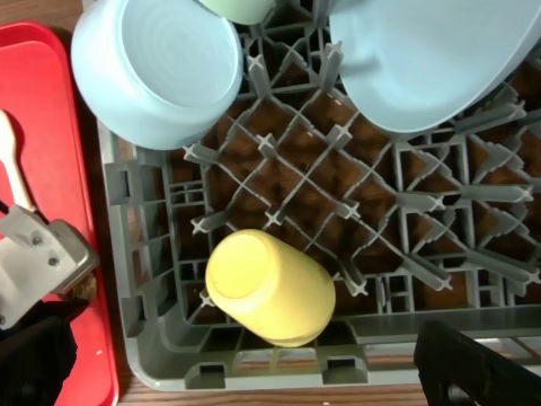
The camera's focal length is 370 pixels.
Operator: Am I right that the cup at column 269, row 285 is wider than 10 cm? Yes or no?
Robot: No
